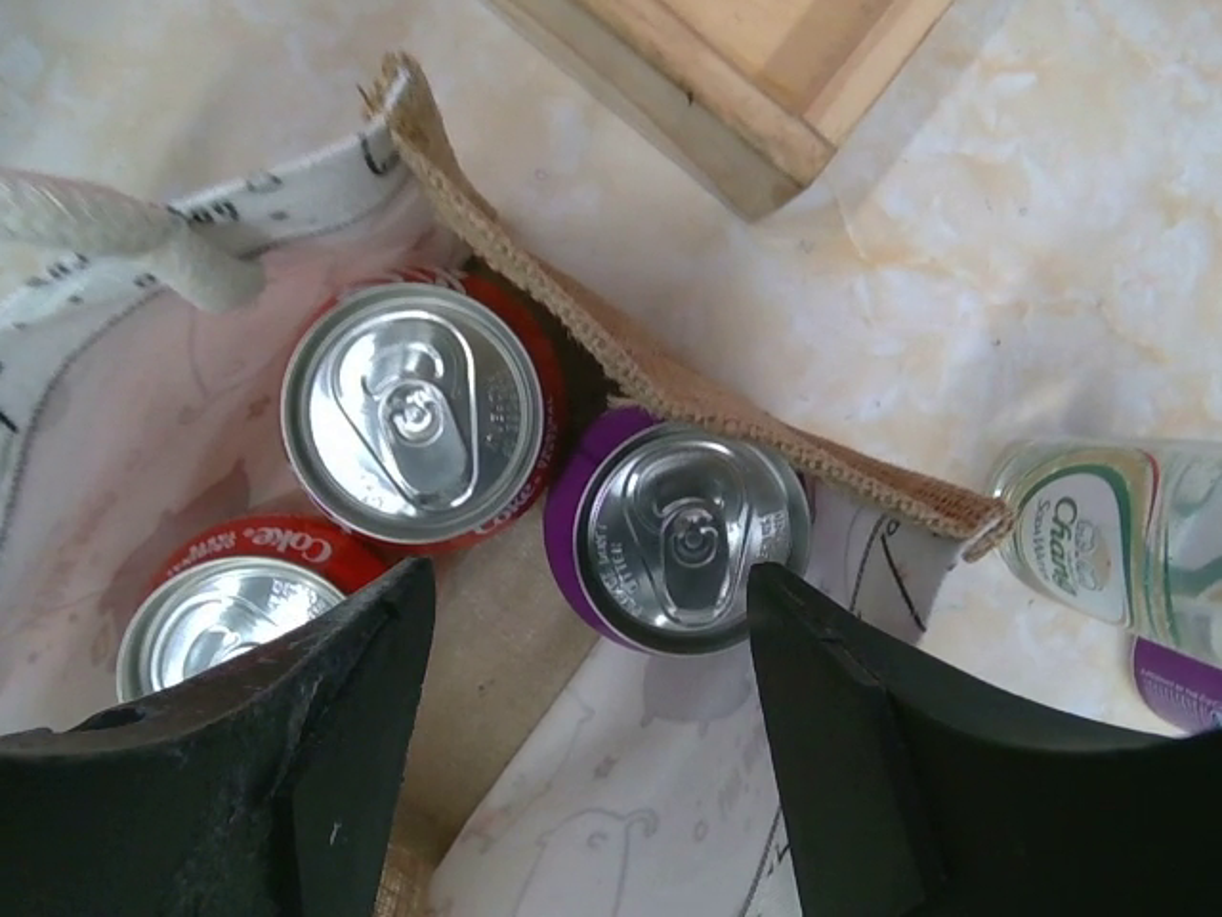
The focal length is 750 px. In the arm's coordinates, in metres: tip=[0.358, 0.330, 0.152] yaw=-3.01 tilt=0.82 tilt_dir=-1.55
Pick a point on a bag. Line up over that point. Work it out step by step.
Bag: at (138, 421)
Where the gripper would land: (583, 551)
Gap right in the image ≈ -0.095 m
Gap up in the image ≈ 0.028 m
Image right, in the arm's axes = (cos(yaw), sin(yaw)) = (cos(-3.01), sin(-3.01)) = (-0.991, -0.131)
Image up, in the arm's axes = (-sin(yaw), cos(yaw)) = (0.131, -0.991)
Move = gap right × image right + gap up × image up = -0.095 × (-0.991, -0.131) + 0.028 × (0.131, -0.991) = (0.098, -0.015) m
Target = tip + move = (0.358, 0.330) + (0.098, -0.015) = (0.456, 0.315) m
Distance to move = √(0.098² + (-0.015)²) = 0.099 m
Lined up to begin with (within 0.02 m)? 0.099 ≥ 0.02, so no
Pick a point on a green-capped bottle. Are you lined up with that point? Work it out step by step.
Green-capped bottle: at (1117, 533)
Where the gripper would land: (583, 551)
Gap right in the image ≈ 0.166 m
Gap up in the image ≈ -0.004 m
Image right, in the arm's axes = (cos(yaw), sin(yaw)) = (cos(-3.01), sin(-3.01)) = (-0.991, -0.131)
Image up, in the arm's axes = (-sin(yaw), cos(yaw)) = (0.131, -0.991)
Move = gap right × image right + gap up × image up = 0.166 × (-0.991, -0.131) + (-0.004) × (0.131, -0.991) = (-0.165, -0.018) m
Target = tip + move = (0.358, 0.330) + (-0.165, -0.018) = (0.193, 0.312) m
Distance to move = √((-0.165)² + (-0.018)²) = 0.166 m
Lined up (within 0.02 m)? 0.166 ≥ 0.02, so no
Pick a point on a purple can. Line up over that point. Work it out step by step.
Purple can: at (1177, 686)
Where the gripper would land: (583, 551)
Gap right in the image ≈ 0.239 m
Gap up in the image ≈ -0.072 m
Image right, in the arm's axes = (cos(yaw), sin(yaw)) = (cos(-3.01), sin(-3.01)) = (-0.991, -0.131)
Image up, in the arm's axes = (-sin(yaw), cos(yaw)) = (0.131, -0.991)
Move = gap right × image right + gap up × image up = 0.239 × (-0.991, -0.131) + (-0.072) × (0.131, -0.991) = (-0.246, 0.040) m
Target = tip + move = (0.358, 0.330) + (-0.246, 0.040) = (0.112, 0.370) m
Distance to move = √((-0.246)² + 0.040²) = 0.249 m
Lined up to begin with (within 0.02 m)? 0.249 ≥ 0.02, so no
